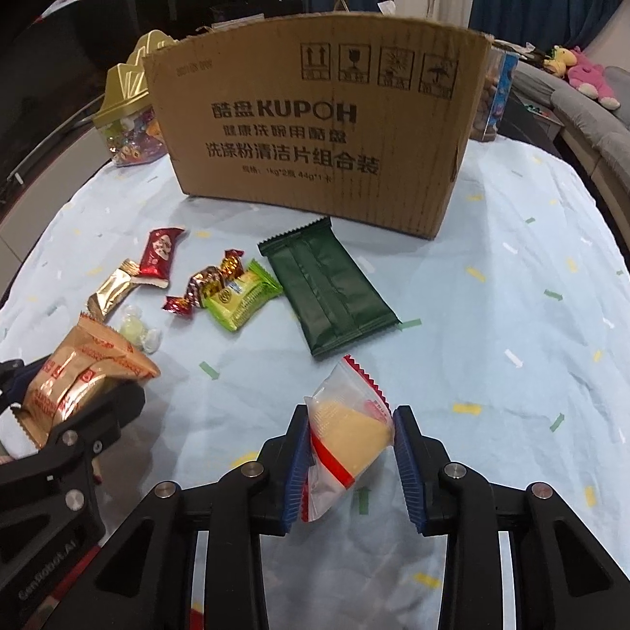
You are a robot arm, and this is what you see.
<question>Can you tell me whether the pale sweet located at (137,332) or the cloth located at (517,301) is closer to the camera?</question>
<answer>the pale sweet</answer>
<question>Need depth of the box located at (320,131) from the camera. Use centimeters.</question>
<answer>14.8 centimeters</answer>
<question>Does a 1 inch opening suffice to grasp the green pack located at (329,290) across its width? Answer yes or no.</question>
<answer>no</answer>
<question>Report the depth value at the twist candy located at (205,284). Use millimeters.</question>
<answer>165 millimeters</answer>
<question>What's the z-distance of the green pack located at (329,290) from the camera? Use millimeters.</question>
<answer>172 millimeters</answer>
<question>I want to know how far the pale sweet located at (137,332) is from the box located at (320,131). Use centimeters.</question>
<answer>16.9 centimeters</answer>
